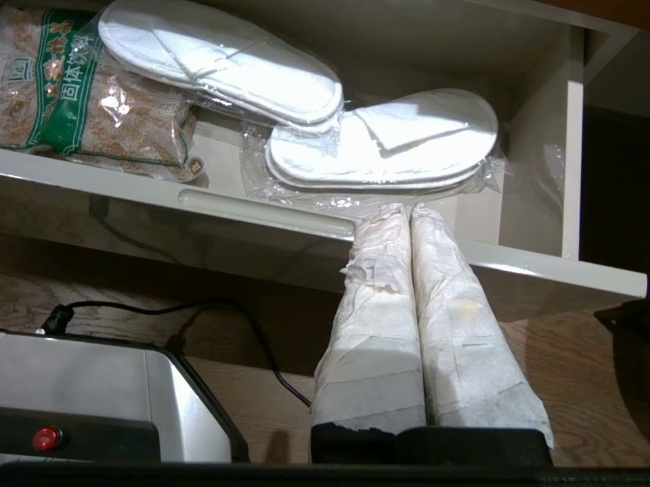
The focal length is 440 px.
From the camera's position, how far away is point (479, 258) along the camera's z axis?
0.300 metres

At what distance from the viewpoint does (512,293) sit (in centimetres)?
36.1

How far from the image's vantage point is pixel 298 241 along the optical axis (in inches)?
13.18

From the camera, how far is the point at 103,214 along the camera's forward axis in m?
0.357
